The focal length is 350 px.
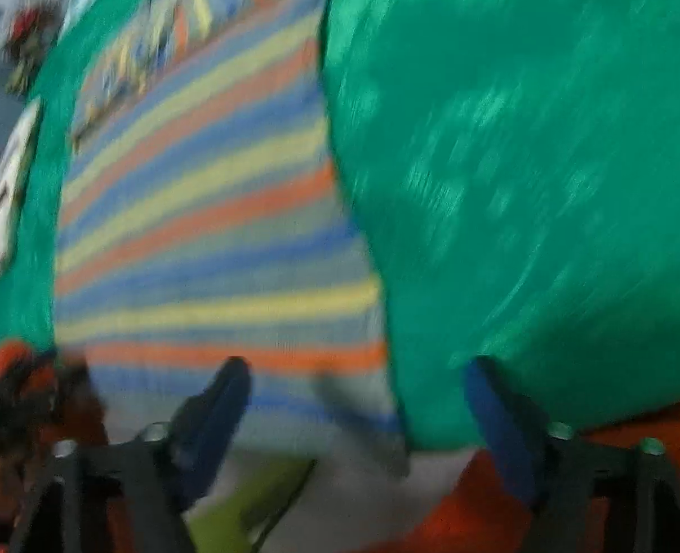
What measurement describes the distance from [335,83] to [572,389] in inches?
6.57

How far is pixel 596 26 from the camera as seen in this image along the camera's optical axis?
9.1cm

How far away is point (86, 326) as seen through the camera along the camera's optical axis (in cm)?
24.1

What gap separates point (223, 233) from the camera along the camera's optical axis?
0.564ft

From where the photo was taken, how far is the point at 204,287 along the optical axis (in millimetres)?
175

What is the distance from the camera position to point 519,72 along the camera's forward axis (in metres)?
0.110

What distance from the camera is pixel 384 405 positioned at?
0.422ft

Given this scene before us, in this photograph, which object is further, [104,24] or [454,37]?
[104,24]

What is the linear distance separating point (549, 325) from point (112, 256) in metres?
0.278

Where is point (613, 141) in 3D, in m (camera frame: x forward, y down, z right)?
(0.092, -0.049, 0.100)

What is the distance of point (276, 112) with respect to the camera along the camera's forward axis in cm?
16.7

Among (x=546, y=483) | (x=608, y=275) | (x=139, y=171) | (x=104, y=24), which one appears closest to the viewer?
(x=546, y=483)

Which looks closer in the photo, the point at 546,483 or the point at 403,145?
the point at 546,483

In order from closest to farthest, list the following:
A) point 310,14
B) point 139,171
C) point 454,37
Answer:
point 454,37, point 310,14, point 139,171

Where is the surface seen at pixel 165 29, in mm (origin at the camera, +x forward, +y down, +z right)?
(258, -252, -184)

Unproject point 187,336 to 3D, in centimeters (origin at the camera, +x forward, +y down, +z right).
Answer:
(17.9, 3.4, -8.5)

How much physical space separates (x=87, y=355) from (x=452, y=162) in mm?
309

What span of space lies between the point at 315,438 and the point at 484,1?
0.218m

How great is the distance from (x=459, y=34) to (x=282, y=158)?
10.4 cm

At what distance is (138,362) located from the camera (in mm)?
200

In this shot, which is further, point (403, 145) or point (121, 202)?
point (121, 202)

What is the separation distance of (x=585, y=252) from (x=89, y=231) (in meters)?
0.349

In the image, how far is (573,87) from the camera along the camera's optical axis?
9.8cm
